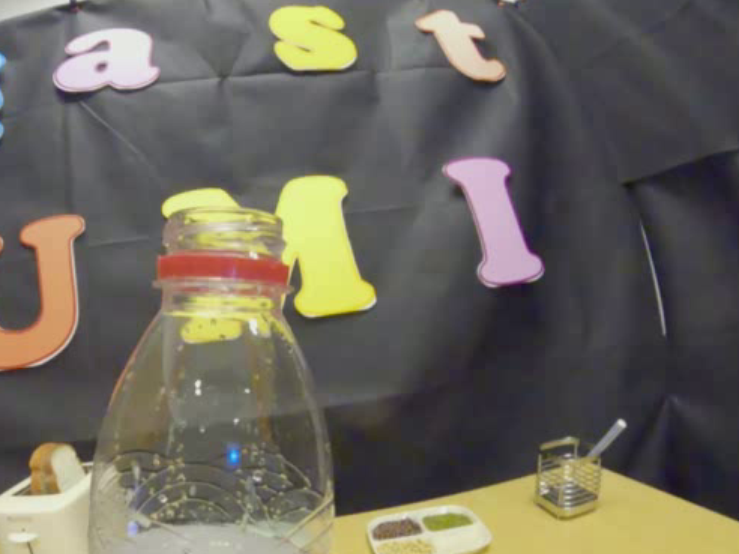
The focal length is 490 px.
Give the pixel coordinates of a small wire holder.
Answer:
(568, 476)

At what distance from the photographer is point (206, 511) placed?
0.265 feet

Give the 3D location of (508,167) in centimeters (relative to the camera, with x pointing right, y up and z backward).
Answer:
(32.7, 28.8, -106.4)

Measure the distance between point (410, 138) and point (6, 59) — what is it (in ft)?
3.10

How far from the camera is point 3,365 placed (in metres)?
0.66

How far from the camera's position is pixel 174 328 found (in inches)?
3.81

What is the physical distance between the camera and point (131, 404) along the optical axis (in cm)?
9.0

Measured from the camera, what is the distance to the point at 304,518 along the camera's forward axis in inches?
3.65

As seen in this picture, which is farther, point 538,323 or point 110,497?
point 538,323

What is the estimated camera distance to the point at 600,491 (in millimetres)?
674

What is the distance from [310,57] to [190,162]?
1.398ft

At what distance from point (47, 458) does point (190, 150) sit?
0.69 m

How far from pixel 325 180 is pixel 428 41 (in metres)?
0.59

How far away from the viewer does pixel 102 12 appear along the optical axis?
941 millimetres

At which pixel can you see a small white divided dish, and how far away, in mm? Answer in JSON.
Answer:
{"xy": [430, 533], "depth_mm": 571}

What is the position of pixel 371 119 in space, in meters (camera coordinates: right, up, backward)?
(0.029, 0.388, -1.021)

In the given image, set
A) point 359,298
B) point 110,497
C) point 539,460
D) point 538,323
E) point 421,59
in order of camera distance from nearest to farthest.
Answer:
point 110,497
point 539,460
point 359,298
point 538,323
point 421,59

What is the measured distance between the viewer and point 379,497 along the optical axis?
2.614 feet

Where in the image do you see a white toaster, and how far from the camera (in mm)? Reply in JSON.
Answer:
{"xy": [41, 524], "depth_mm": 376}

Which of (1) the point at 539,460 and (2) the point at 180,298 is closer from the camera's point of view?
(2) the point at 180,298

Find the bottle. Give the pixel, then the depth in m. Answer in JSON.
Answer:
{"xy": [212, 521], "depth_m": 0.080}
